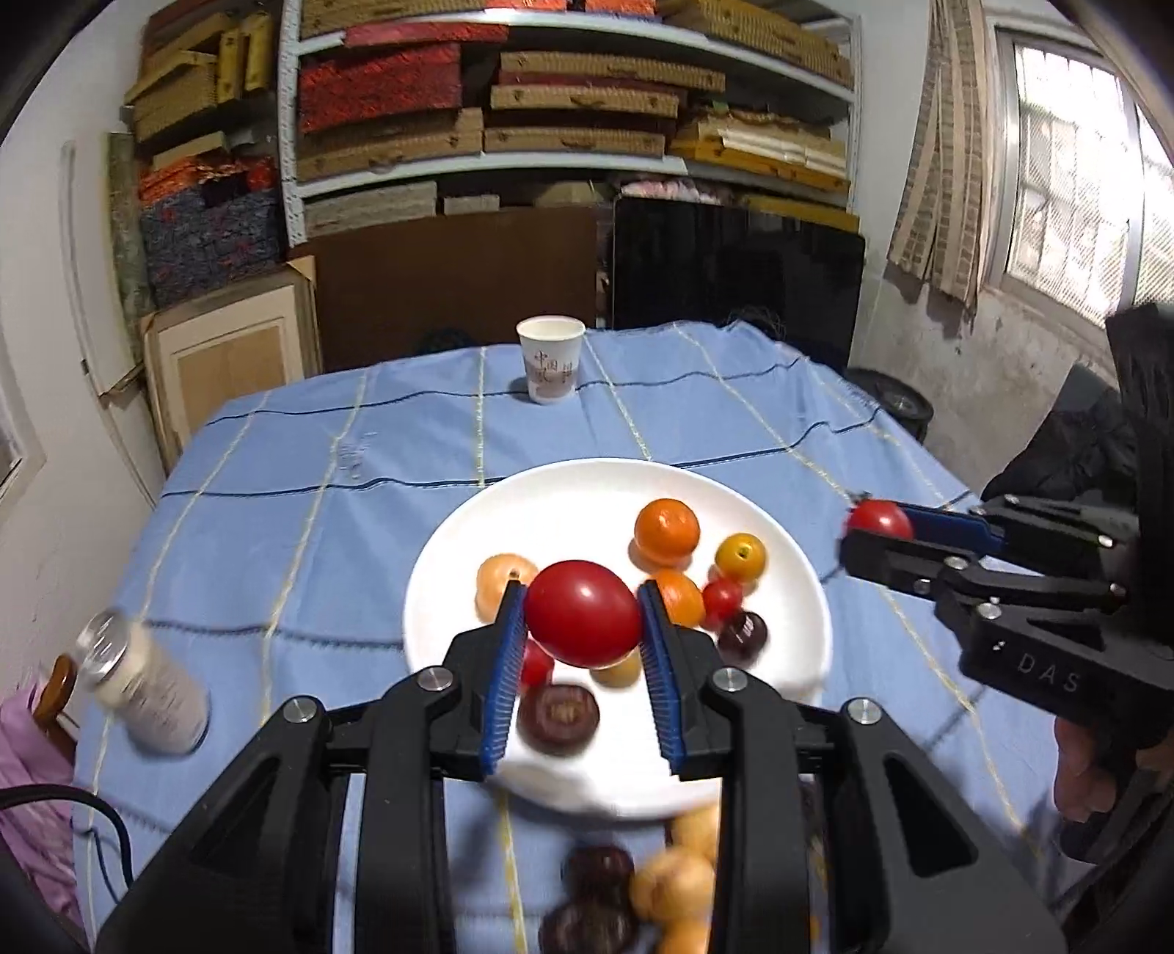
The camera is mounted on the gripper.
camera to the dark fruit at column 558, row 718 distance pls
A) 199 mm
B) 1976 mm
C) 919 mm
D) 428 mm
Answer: A
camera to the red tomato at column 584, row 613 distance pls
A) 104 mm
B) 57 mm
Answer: A
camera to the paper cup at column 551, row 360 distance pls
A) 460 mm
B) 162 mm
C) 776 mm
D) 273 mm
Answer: A
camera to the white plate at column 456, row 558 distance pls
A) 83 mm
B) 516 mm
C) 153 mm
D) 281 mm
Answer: D
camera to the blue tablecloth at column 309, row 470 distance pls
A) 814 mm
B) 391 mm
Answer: B
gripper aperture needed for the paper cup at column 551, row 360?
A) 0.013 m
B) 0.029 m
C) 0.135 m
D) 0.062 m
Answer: D
